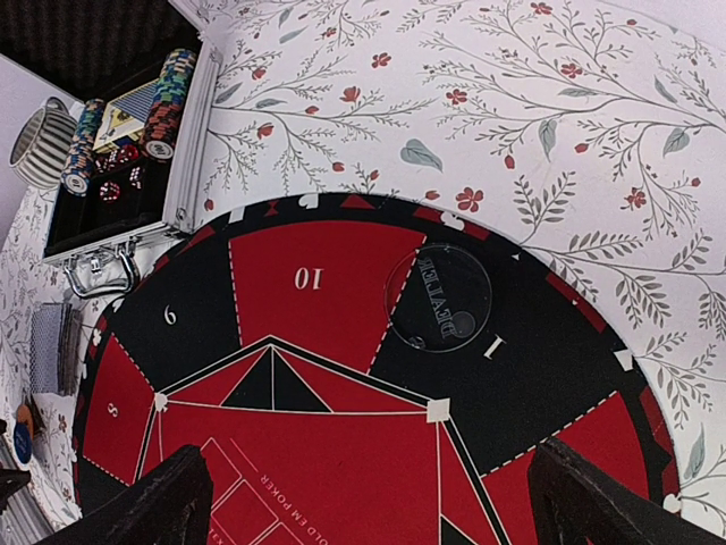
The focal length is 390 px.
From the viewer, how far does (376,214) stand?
238mm

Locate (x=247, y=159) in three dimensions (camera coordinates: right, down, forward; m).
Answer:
(-0.092, -0.087, 0.287)

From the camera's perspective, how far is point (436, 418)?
0.197 meters

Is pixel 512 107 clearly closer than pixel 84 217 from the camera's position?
Yes

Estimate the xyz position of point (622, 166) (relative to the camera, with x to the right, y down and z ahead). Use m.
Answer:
(0.162, -0.065, 0.201)

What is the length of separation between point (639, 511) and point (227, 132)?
0.346m

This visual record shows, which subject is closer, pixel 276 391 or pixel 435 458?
pixel 435 458

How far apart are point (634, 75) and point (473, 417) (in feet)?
0.859

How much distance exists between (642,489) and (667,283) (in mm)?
118

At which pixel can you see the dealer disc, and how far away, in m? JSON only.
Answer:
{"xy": [439, 298], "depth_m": 0.207}

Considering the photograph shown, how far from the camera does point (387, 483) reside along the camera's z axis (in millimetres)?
195

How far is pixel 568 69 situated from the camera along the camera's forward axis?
22.7cm

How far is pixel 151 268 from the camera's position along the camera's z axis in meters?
0.286

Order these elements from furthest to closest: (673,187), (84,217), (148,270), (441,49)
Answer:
(84,217) → (148,270) → (441,49) → (673,187)

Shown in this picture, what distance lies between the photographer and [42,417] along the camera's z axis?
0.302 meters

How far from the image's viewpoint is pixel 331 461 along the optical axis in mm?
207

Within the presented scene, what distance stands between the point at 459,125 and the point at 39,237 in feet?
1.679

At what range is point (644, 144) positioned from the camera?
0.198m
